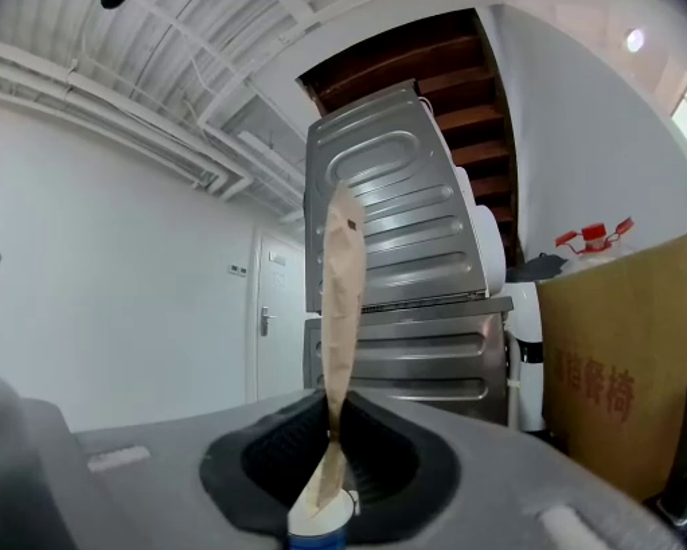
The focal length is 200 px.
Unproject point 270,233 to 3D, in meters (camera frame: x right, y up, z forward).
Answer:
(-0.918, 0.539, 2.479)

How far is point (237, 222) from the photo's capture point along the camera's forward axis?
2066 mm

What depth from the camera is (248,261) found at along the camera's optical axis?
2.105 m

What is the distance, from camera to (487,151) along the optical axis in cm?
126.3

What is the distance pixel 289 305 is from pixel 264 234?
949mm

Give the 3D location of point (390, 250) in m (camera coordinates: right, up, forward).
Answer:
(0.118, 0.061, 0.505)

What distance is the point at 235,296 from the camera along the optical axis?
1901 millimetres

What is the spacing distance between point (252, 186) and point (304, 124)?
1095 mm

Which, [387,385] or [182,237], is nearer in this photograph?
[387,385]

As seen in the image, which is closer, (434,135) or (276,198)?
(434,135)

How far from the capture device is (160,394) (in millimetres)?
1080

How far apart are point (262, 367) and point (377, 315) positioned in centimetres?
198.0

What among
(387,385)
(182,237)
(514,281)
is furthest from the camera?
(182,237)

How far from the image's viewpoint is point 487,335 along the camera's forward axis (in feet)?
1.191

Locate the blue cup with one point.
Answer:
[313,545]

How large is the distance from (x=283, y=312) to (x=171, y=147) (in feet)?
6.662

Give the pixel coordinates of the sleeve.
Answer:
[339,289]

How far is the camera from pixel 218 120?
4.035ft

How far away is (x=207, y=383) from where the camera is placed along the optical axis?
4.703 feet
